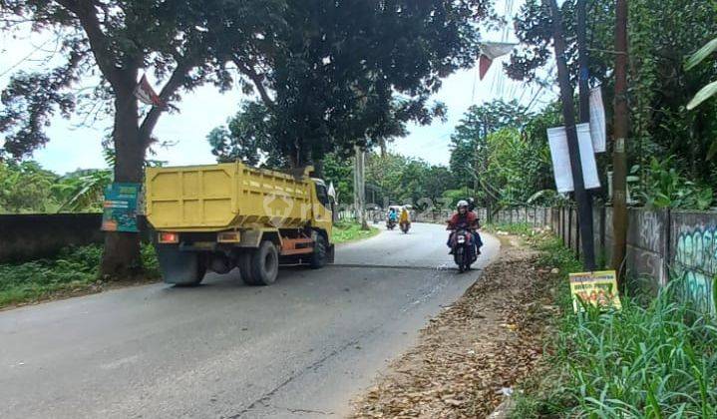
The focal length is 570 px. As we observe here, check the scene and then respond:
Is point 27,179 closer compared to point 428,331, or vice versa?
point 428,331

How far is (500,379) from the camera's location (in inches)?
204

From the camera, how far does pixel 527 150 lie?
2000 centimetres

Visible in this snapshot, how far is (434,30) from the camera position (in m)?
15.7

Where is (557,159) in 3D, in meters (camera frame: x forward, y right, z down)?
(7.96, 2.77, -0.70)

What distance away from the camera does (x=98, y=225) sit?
16.2m

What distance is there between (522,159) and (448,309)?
46.7ft

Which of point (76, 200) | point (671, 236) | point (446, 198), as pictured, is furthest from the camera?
point (446, 198)

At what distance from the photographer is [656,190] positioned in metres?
7.24

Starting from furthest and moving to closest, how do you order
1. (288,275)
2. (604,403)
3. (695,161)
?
(288,275), (695,161), (604,403)

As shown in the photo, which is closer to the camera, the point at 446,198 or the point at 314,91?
the point at 314,91

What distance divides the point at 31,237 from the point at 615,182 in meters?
13.3

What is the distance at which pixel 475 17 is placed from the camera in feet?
54.1

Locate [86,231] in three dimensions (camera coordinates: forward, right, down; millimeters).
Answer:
(15758, -7485, 617)

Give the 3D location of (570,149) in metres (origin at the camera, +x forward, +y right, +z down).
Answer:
(7.81, 2.90, -0.82)

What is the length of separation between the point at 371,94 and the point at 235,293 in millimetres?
9168

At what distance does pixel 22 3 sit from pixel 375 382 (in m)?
10.8

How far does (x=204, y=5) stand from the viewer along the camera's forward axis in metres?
9.72

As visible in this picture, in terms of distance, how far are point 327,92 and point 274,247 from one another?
6326 mm

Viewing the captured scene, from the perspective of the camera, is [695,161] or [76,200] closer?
[695,161]

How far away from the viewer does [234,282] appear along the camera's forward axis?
11906 millimetres

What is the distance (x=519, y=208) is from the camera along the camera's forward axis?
37938 millimetres

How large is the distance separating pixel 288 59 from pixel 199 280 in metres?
5.70
